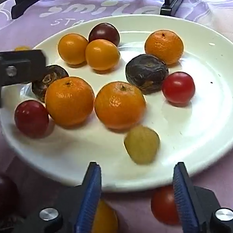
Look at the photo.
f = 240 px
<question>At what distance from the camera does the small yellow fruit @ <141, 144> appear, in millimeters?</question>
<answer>179 millimeters, roughly.</answer>
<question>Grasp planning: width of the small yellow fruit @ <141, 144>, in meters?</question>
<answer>Around 0.031 meters across.</answer>
